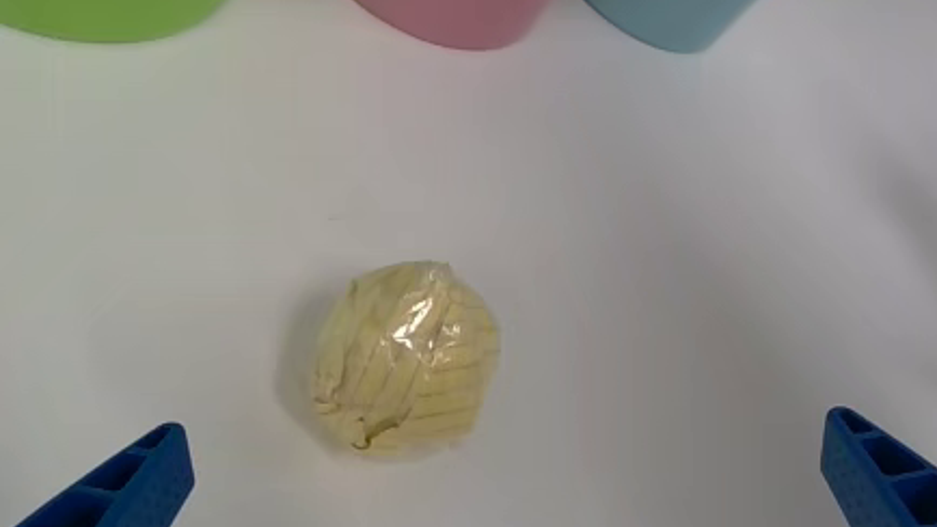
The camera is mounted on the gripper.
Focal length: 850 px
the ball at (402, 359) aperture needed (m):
0.06
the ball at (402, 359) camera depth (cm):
28
